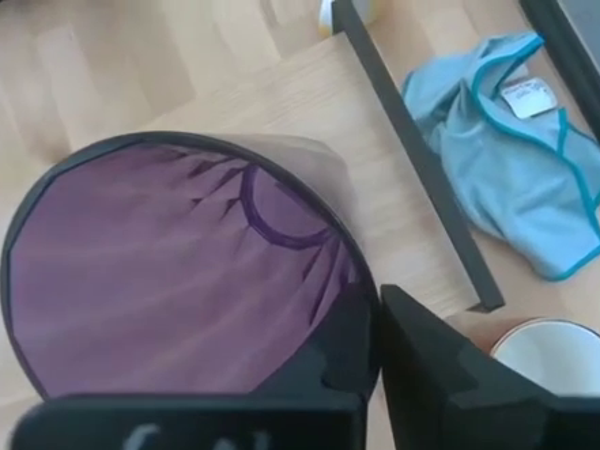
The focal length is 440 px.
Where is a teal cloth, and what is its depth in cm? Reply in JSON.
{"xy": [534, 176], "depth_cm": 39.4}
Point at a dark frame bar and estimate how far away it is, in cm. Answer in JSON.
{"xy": [406, 129], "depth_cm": 25.6}
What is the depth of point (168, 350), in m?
0.135
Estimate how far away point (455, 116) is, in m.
0.403
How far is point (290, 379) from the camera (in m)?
0.064
